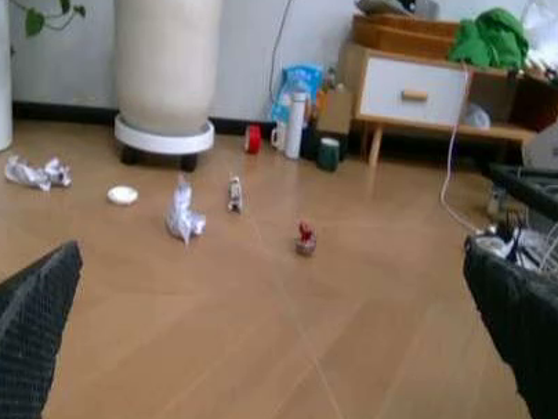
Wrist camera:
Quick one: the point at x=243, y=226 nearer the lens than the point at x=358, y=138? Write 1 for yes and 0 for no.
1
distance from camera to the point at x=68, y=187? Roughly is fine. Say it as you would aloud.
One hundred thirty-three centimetres
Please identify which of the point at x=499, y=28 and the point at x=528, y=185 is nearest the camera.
The point at x=528, y=185
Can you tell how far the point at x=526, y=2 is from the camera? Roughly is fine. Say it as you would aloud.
Two hundred thirty-eight centimetres
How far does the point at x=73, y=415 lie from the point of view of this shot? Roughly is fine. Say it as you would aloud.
Sixty-five centimetres
